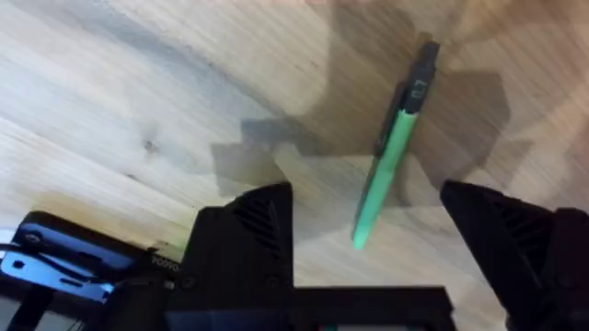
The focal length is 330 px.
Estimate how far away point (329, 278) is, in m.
0.27
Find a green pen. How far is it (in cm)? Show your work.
Pixel: (391, 157)
Opposite edges: (379, 139), (405, 149)
Size in pixels = sqrt((405 - 379)**2 + (149 - 139)**2) = 28 px
Physical size ~ 1.5 cm
Distance from the camera = focal length * physical size / size in pixels = 330 * 1.5 / 28 = 17.7 cm
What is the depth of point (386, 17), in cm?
14.7
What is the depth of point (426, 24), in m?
0.15
